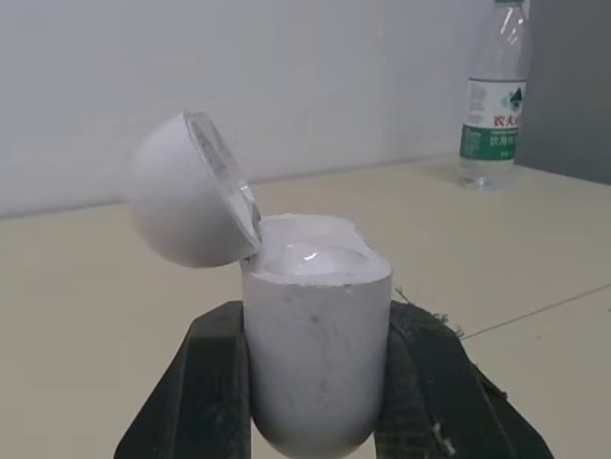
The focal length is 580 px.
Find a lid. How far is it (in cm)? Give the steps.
Position in the image: (193, 208)
Opposite edges: (155, 131), (221, 263)
Size in pixels = sqrt((221 - 155)^2 + (263 - 131)^2) = 148 px
Actual size: about 1.9 cm
Distance = focal length * actual size / size in pixels = 580 * 1.9 / 148 = 7.4 cm
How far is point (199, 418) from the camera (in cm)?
6.4
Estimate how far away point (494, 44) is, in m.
0.652
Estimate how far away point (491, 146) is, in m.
0.680
